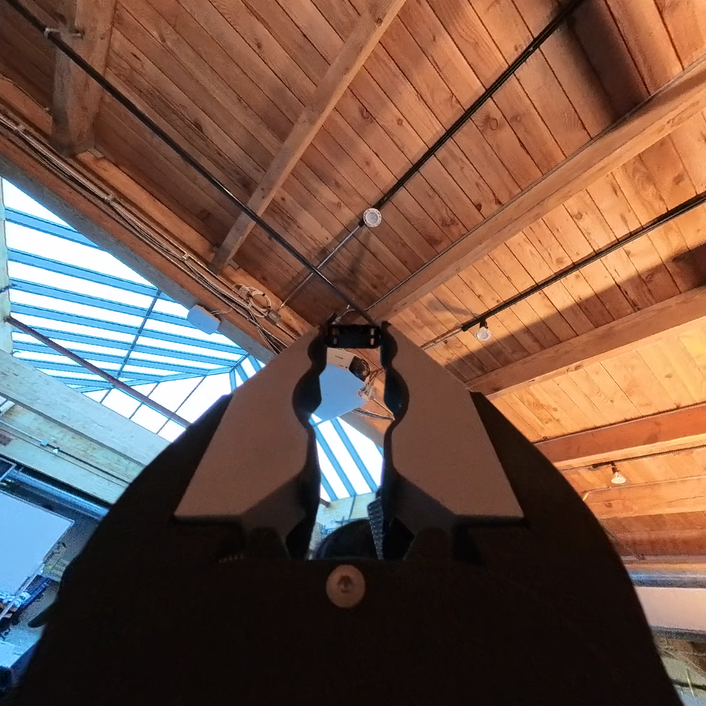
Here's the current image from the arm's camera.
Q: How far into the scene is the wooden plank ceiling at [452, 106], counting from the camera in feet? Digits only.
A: 6.1
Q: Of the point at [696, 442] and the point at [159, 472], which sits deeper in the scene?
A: point at [696, 442]
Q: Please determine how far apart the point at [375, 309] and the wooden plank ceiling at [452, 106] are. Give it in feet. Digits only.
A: 4.7
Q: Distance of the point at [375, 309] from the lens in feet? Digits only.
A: 9.1
